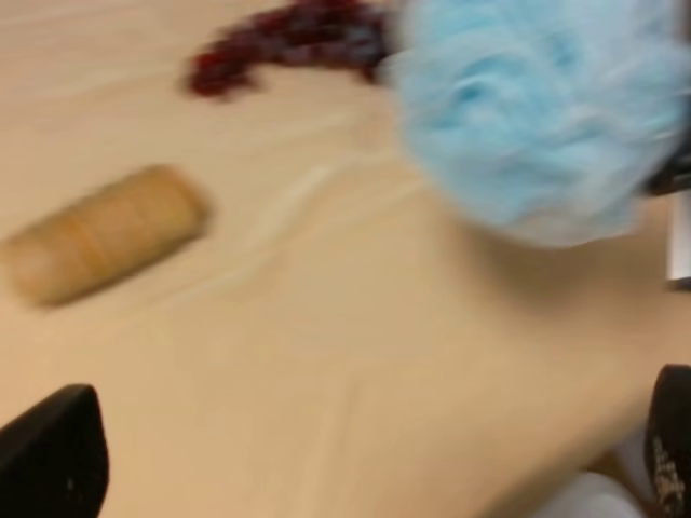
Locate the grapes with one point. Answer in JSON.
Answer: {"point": [286, 44]}
